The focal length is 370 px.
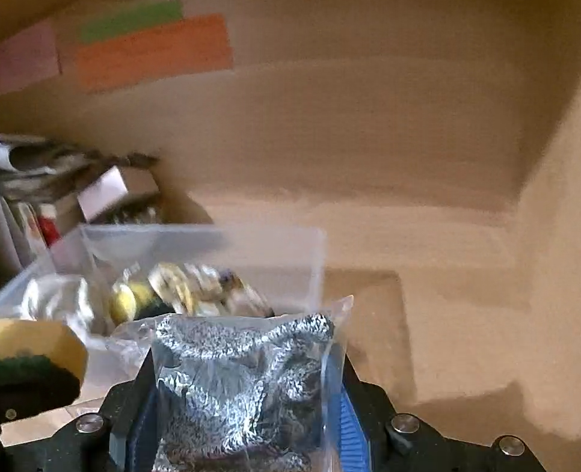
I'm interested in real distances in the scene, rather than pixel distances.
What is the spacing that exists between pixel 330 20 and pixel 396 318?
0.956ft

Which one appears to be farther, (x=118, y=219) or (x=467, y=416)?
(x=118, y=219)

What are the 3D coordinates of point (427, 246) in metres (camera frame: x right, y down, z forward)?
(0.161, 0.011, 0.416)

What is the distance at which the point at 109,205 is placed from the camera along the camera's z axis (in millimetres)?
382

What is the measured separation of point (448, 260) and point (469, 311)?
0.089 m

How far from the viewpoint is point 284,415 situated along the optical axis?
8.7cm

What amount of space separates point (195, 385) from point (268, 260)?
0.778 feet

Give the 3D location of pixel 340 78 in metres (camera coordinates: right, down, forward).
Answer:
(0.054, -0.161, 0.354)

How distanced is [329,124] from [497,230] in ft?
0.747

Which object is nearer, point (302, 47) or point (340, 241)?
point (302, 47)

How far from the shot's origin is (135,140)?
423 millimetres

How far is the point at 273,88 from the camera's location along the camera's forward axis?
1.217 ft

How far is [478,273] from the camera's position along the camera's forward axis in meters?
0.366

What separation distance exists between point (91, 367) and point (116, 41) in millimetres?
365

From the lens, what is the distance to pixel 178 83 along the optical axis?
1.254 feet

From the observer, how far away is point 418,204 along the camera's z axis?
1.307 feet

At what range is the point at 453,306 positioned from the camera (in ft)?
1.061

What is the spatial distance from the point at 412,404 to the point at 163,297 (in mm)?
189

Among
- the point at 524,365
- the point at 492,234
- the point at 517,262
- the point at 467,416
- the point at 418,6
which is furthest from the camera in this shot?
the point at 492,234

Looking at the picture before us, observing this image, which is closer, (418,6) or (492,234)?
(418,6)

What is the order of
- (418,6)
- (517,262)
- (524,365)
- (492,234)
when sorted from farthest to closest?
(492,234) → (517,262) → (418,6) → (524,365)

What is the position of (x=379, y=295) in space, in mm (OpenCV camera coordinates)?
(85, 56, 345)

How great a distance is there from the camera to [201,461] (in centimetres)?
8.4
